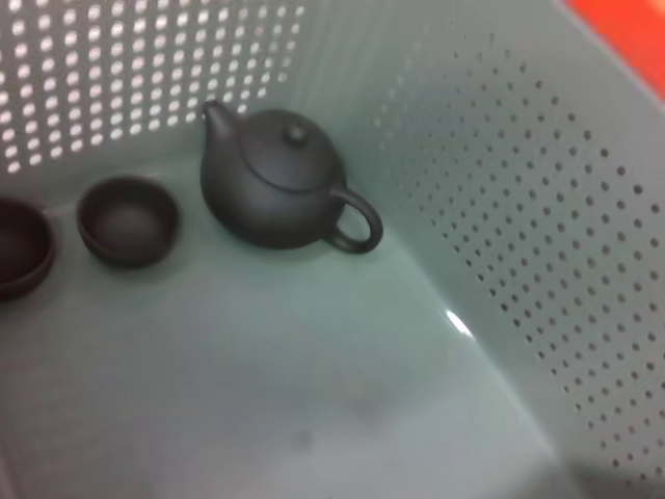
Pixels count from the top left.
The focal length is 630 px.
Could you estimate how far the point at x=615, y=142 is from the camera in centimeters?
Approx. 25.8 centimeters
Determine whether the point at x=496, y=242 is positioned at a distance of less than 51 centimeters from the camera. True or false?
True
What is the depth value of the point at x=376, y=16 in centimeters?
Approx. 31.8 centimeters
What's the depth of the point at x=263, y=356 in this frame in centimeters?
Approx. 31.5 centimeters
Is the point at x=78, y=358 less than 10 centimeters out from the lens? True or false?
False
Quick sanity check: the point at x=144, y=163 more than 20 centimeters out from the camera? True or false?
True
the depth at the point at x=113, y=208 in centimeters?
Approx. 31.8 centimeters
